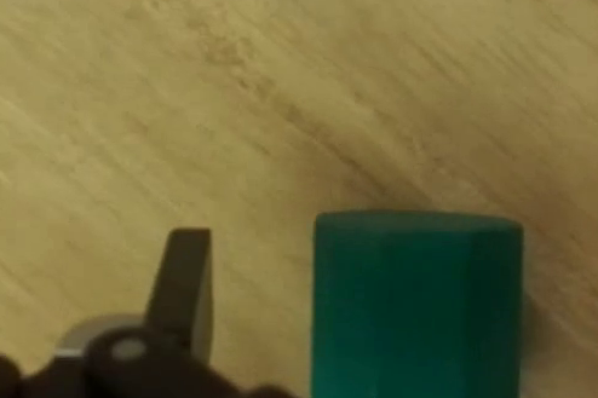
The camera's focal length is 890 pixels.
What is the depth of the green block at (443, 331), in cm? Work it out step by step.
Real size ≈ 3.6 cm
Edge pixels: (311, 328), (522, 333)
Apparent size = sqrt((522 - 311)^2 + (333 - 328)^2) = 211 px
Distance = focal length * real size / apparent size = 890 * 3.6 / 211 = 15.2 cm
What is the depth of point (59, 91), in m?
0.190
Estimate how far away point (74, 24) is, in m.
0.190
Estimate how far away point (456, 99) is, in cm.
18.3
